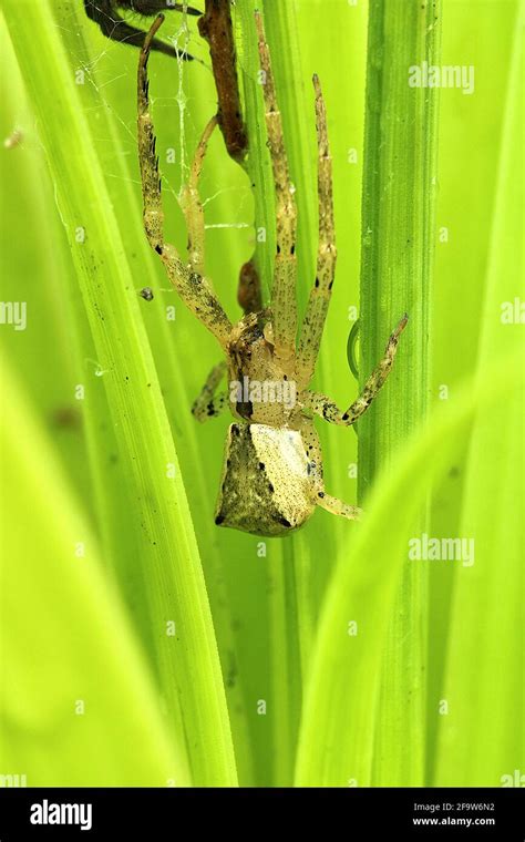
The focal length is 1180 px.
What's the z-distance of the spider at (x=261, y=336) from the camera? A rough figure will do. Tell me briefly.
The scene depth at the spider at (x=261, y=336) is 4 cm.
